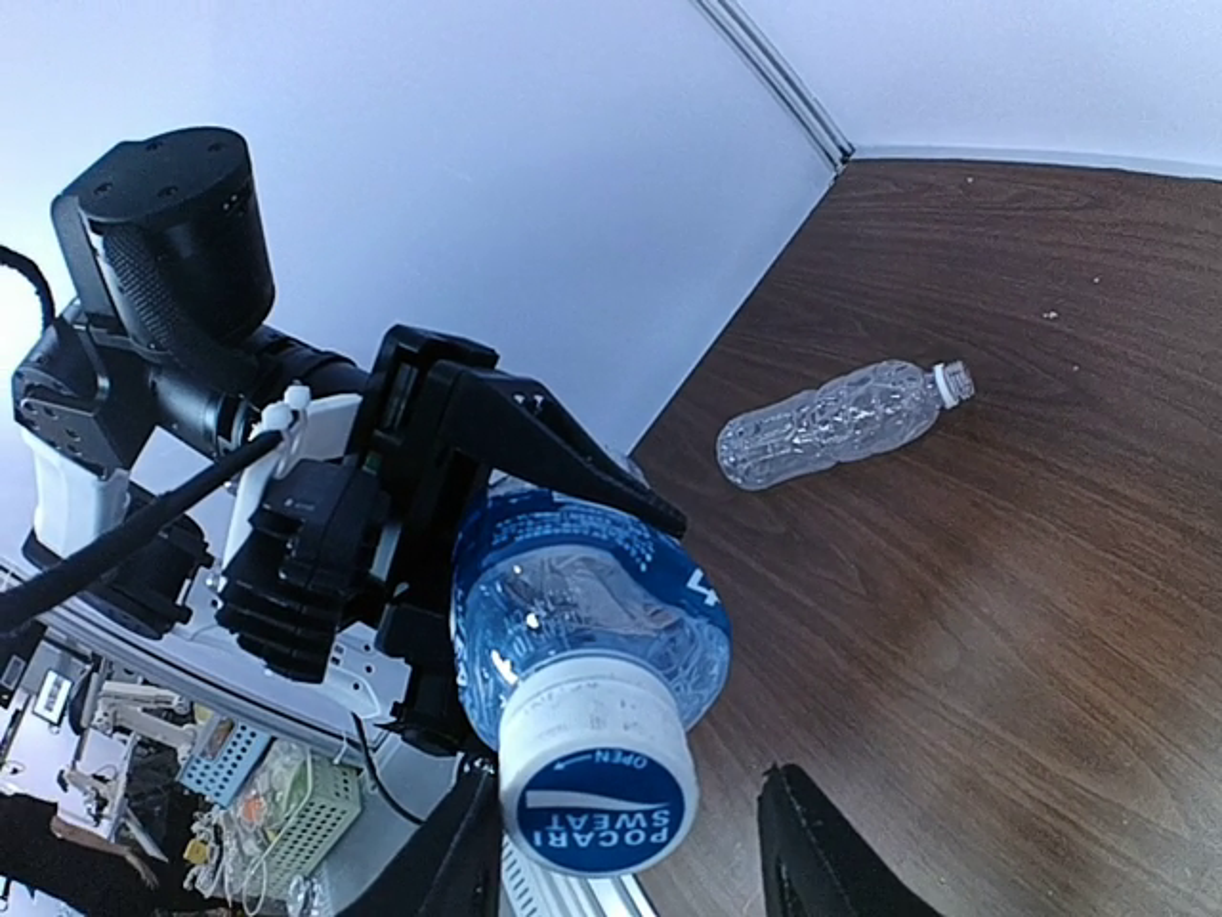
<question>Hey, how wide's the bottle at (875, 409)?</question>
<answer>6.4 cm.</answer>
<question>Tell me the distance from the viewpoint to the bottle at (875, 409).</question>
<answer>43.9 cm.</answer>
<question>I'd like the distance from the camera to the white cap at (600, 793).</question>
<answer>8.2 cm.</answer>
